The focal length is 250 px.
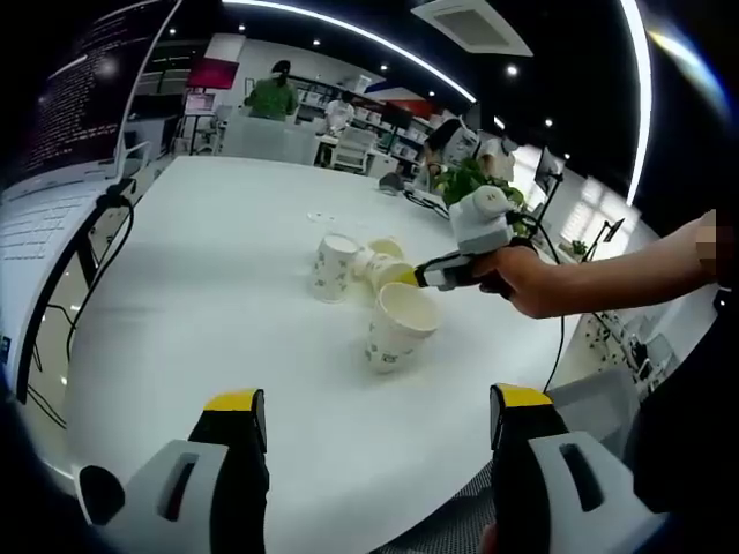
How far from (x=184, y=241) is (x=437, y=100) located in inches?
256.71

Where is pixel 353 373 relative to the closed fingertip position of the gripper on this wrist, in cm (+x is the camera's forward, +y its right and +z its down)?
(15.5, -2.4, 6.6)

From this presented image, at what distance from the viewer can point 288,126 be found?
2.925 ft

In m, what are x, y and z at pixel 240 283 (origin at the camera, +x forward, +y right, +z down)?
(0.324, -0.201, 0.009)

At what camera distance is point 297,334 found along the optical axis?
0.970 feet

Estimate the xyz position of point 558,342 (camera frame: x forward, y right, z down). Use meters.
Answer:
(0.526, 0.511, 0.182)

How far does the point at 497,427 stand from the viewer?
7.7 centimetres

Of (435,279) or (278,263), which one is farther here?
(278,263)

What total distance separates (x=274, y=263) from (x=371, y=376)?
24.5 centimetres

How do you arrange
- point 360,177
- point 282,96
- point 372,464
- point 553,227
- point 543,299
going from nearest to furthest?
1. point 372,464
2. point 543,299
3. point 360,177
4. point 282,96
5. point 553,227

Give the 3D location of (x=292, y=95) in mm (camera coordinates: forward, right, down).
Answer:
(1701, -769, -1686)

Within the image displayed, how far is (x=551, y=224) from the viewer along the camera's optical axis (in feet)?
13.36

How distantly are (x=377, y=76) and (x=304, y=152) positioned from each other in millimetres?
4960

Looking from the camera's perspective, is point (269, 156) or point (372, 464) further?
point (269, 156)

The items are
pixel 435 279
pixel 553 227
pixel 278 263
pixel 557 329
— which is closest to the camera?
pixel 435 279

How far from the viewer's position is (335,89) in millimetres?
3710

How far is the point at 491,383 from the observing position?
1.092 ft

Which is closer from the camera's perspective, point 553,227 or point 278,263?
point 278,263

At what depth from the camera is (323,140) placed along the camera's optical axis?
2522 millimetres

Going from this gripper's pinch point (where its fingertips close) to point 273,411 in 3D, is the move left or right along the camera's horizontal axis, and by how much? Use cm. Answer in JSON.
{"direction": "left", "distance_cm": 10.0}

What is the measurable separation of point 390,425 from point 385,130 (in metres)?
5.43

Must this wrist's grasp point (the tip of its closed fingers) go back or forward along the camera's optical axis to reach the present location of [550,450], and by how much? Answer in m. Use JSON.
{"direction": "back", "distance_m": 0.077}

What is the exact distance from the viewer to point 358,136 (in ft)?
8.78

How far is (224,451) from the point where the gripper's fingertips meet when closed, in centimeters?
8.6

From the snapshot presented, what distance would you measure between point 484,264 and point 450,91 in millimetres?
6173

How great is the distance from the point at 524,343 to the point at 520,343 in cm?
1.9

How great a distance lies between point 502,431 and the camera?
2.64 inches
